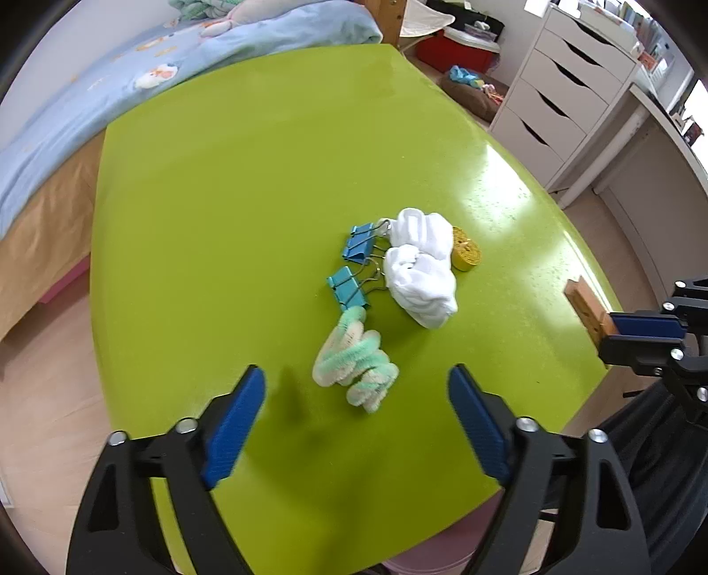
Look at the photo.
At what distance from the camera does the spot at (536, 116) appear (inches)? 24.8
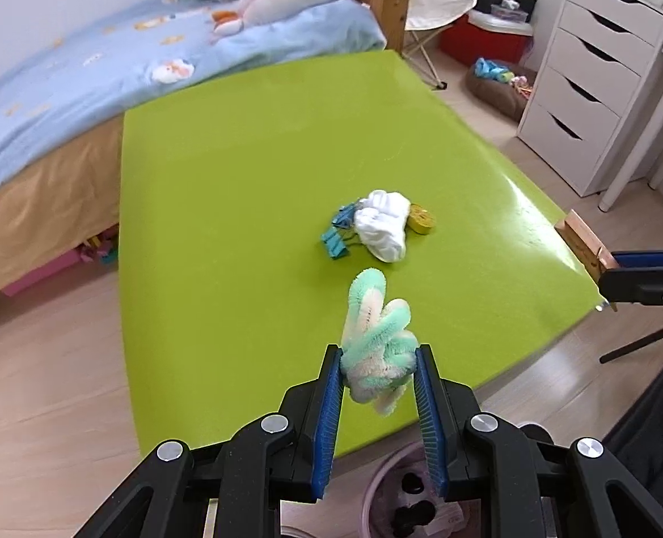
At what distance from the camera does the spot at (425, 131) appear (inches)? 16.1
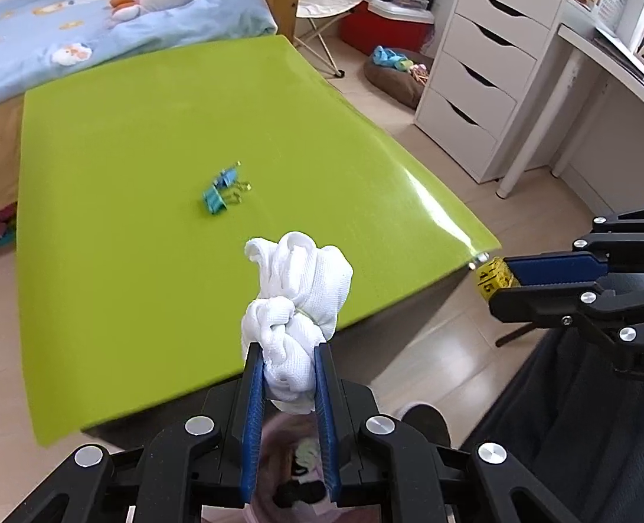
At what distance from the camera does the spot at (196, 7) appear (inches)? 22.1
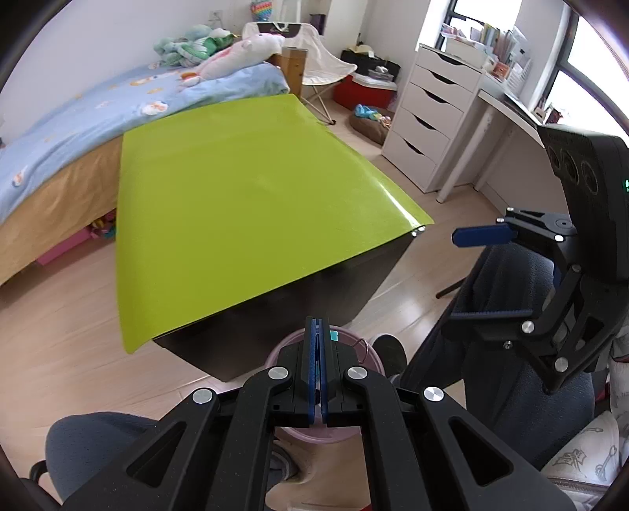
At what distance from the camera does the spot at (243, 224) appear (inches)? 11.5
